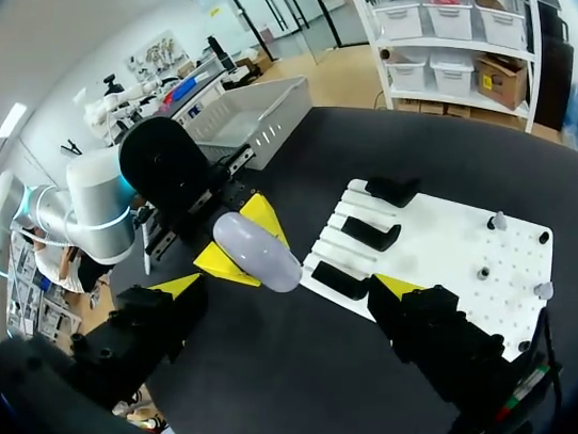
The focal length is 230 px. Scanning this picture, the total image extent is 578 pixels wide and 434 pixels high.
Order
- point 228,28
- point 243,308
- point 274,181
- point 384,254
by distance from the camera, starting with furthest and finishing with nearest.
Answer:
point 228,28 > point 274,181 > point 243,308 > point 384,254

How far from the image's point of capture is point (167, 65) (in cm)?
317.8

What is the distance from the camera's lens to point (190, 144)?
175 mm

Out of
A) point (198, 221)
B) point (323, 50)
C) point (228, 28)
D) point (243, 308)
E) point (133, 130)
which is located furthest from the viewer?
point (228, 28)

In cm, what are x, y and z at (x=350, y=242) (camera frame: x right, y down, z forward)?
(7.1, 3.0, 25.4)

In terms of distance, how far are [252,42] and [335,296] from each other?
4.814 metres

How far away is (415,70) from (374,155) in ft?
4.507

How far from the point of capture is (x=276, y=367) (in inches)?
8.42

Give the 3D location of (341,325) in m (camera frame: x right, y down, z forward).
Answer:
(0.054, 0.115, 0.213)

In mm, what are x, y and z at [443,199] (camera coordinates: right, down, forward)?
(183, -17, 223)

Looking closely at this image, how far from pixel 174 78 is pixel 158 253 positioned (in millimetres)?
1926

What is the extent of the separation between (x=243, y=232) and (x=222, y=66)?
4423mm

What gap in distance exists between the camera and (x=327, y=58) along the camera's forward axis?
265.0 centimetres

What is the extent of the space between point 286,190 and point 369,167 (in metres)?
0.136

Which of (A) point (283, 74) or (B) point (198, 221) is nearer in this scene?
(B) point (198, 221)

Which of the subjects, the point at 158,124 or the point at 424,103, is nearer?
the point at 158,124

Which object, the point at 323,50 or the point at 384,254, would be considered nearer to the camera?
the point at 384,254

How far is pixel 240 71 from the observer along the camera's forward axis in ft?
10.440

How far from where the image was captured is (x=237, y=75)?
3.175 metres

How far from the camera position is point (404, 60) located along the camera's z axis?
1117 millimetres

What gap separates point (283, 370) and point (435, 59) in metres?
1.718

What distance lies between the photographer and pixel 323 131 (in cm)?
40.7

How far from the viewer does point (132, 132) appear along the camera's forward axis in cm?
13.7
